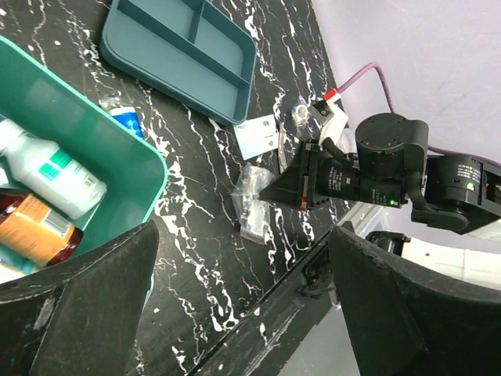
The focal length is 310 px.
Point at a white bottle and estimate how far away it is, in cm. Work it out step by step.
Position in the image: (39, 164)
Opposite edges: (29, 187), (58, 146)
Apparent size = √((58 − 29)² + (187 − 146)²) = 50 px
Real size ≈ 4.3 cm
Depth = focal length × real size / apparent size = 310 × 4.3 / 50 = 26.7 cm
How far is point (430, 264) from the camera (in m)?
0.474
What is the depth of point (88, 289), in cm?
8.5
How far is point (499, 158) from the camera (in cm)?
61.3
